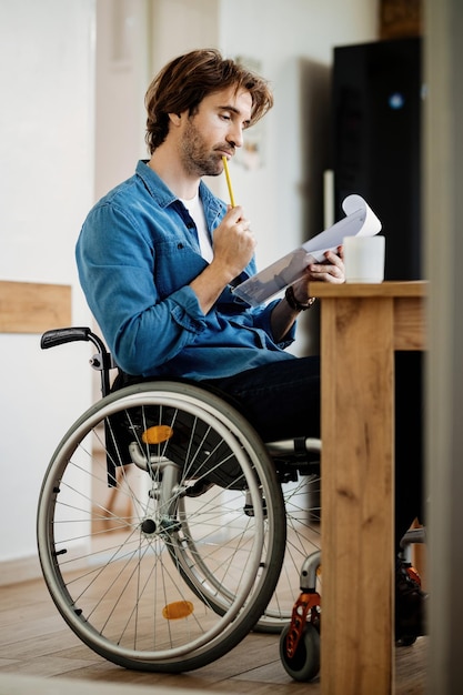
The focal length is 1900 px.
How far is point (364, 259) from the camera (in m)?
3.96
